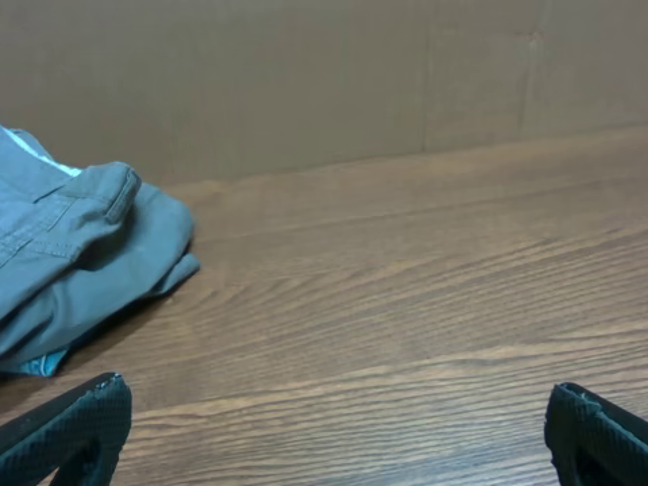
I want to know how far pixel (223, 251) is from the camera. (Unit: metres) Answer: 0.457m
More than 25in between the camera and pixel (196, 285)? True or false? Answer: False
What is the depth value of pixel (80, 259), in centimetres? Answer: 34.0cm
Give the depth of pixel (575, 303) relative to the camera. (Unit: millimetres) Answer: 346mm
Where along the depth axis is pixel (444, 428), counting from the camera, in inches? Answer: 10.5in
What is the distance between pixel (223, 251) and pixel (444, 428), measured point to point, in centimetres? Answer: 28.1cm
